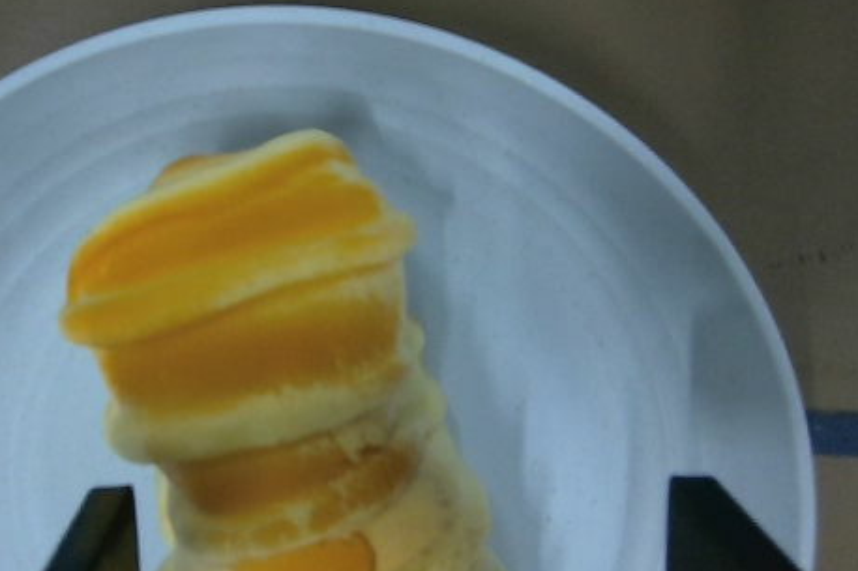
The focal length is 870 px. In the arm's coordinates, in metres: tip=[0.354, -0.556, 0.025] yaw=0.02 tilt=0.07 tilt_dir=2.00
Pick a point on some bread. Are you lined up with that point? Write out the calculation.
Bread: pixel (272, 354)
Spot straight below the gripper: (395, 498)
Error right in the picture ≈ -0.020 m
Error up in the picture ≈ 0.032 m
Picture right, in the arm's axes = (cos(yaw), sin(yaw)) = (cos(0.02), sin(0.02)) = (1.000, 0.020)
Picture up, in the arm's axes = (-sin(yaw), cos(yaw)) = (-0.020, 1.000)
Move = error right * picture right + error up * picture up = -0.020 * (1.000, 0.020) + 0.032 * (-0.020, 1.000) = (-0.021, 0.032) m
Target = tip + move = (0.354, -0.556) + (-0.021, 0.032) = (0.333, -0.524) m
Length of the move = sqrt((-0.021)^2 + 0.032^2) = 0.038 m
Lined up (within 0.02 m)? 0.038 >= 0.02, so no
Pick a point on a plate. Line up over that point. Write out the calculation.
Plate: pixel (609, 279)
Spot straight below the gripper: (395, 498)
Error right in the picture ≈ 0.045 m
Error up in the picture ≈ 0.037 m
Picture right, in the arm's axes = (cos(yaw), sin(yaw)) = (cos(0.02), sin(0.02)) = (1.000, 0.020)
Picture up, in the arm's axes = (-sin(yaw), cos(yaw)) = (-0.020, 1.000)
Move = error right * picture right + error up * picture up = 0.045 * (1.000, 0.020) + 0.037 * (-0.020, 1.000) = (0.044, 0.038) m
Target = tip + move = (0.354, -0.556) + (0.044, 0.038) = (0.398, -0.518) m
Length of the move = sqrt(0.044^2 + 0.038^2) = 0.058 m
Lined up to begin with (within 0.02 m)? 0.058 >= 0.02, so no
